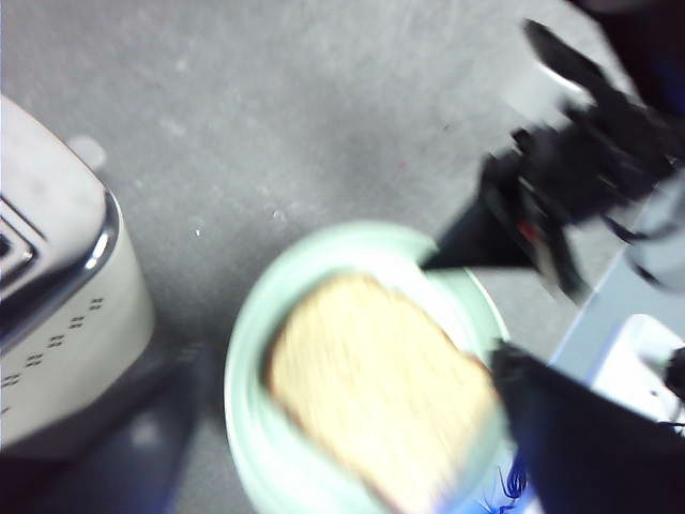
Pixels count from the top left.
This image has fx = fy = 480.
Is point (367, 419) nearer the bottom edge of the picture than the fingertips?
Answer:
yes
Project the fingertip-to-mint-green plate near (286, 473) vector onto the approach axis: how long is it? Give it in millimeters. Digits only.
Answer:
90
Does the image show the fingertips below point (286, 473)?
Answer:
no
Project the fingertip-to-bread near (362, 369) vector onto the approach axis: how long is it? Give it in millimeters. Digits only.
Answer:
110
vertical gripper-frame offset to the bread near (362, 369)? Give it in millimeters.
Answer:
down by 77
